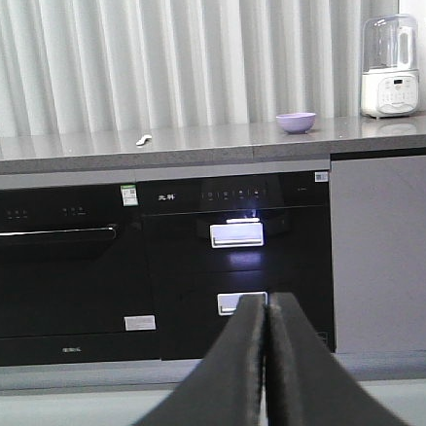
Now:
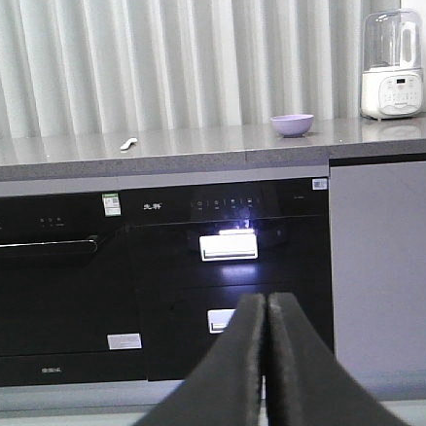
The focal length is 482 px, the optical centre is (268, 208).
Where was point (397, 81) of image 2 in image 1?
[394, 81]
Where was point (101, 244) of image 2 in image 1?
[120, 232]
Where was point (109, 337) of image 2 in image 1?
[125, 318]
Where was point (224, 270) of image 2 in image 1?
[232, 257]
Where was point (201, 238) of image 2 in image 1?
[211, 227]
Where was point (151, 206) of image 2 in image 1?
[165, 197]
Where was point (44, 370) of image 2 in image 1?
[64, 349]
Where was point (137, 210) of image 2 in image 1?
[153, 200]
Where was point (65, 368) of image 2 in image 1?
[84, 347]
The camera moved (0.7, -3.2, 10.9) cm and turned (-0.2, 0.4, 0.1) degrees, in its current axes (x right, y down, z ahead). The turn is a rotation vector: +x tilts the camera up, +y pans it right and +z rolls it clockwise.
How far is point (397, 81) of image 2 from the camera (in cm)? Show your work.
In image 1: (394, 81)
Lens distortion: small
Corrected for the turn = (394, 81) rotated by (0.2, -0.4, -0.1) degrees = (390, 79)
Disparity in x = 390 - 397 = -7 px, too small to triangulate
Depth by eye ≈ 162.9 cm
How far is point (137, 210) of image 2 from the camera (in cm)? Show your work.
In image 1: (153, 200)
Lens distortion: small
Corrected for the turn = (153, 200) rotated by (0.2, -0.4, -0.1) degrees = (149, 199)
Disparity in x = 149 - 137 = 12 px
Pixels from centre = 149 - 268 = -119 px
Depth = (focal length · move right - pixels from centre · move ahead) / disparity = (482 · 0.7 - (-119) · 10.9) / 12 = (337.4 - (-1297.1)) / 12 = 1634.5 / 12 = 136.2 cm
